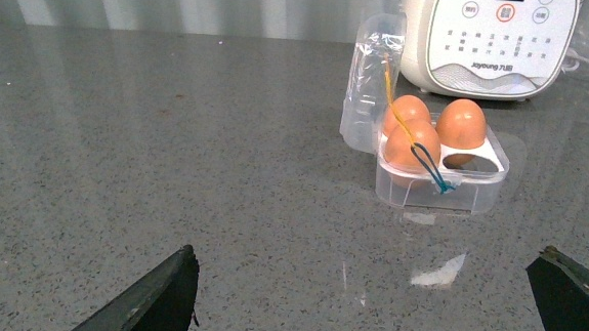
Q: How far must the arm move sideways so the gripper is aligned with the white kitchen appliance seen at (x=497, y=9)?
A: right by 0.172m
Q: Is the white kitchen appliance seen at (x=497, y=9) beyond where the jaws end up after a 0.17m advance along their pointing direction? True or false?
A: true
